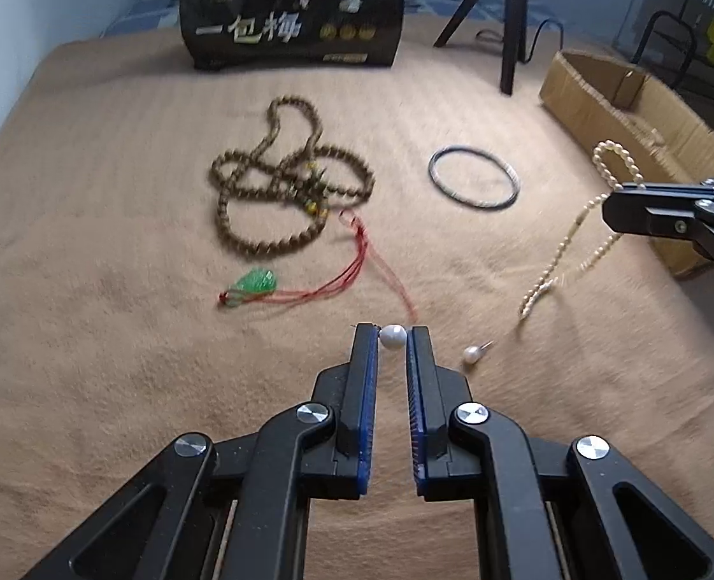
**Question:** How far does pixel (197, 240) lie from the point of view of this shot?
**Answer:** Approximately 9.0 inches

**Question:** Give me the depth of pixel (60, 142).
**Answer:** Approximately 10.7 inches

**Question:** Find the depth of pixel (386, 235).
**Answer:** Approximately 9.5 inches

**Question:** Quick one: pixel (576, 144) or pixel (148, 286), which is farther out from the camera?
**Answer:** Pixel (576, 144)

**Question:** the depth at pixel (153, 298)?
**Answer:** Approximately 8.0 inches

**Question:** Give an estimate of the distance between pixel (576, 144) and pixel (197, 240).
**Answer:** Approximately 13.5 inches

